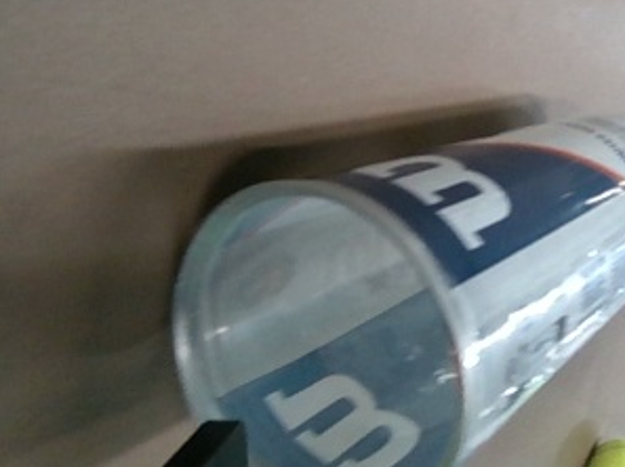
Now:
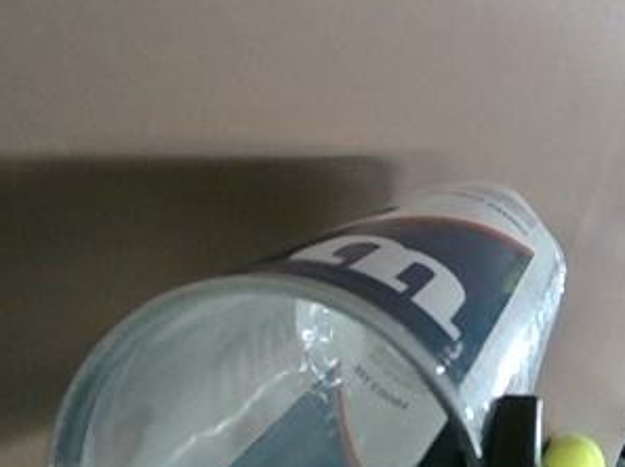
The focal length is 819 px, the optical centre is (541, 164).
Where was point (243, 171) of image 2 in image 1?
[425, 121]
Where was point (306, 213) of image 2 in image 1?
hidden
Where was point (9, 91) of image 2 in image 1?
[285, 13]
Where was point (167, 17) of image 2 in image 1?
out of view
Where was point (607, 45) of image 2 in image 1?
out of view
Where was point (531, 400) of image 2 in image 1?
moved
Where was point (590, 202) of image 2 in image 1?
out of view
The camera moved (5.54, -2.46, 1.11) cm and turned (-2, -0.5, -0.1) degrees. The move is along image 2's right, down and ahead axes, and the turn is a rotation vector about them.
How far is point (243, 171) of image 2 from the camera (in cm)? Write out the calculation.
Same point in image 1: (425, 121)
Lens distortion: small
With the camera's turn undone = (425, 121) rotated by (2, 0.5, 0.1) degrees = (432, 92)
Disparity in x = 432 − 243 = 189 px
Pixels from centre = 432 − 541 = -109 px
Depth = (focal length × move right − pixels from centre × move ahead) / disparity = (819 × 5.54 − (-109) × 1.11) / 189 = (4537.26 − (-120.99)) / 189 = 4658.25 / 189 = 24.6 cm
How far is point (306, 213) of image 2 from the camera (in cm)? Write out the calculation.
Same point in image 1: hidden, so can't triangulate
Estimated depth ≈ 28.2 cm
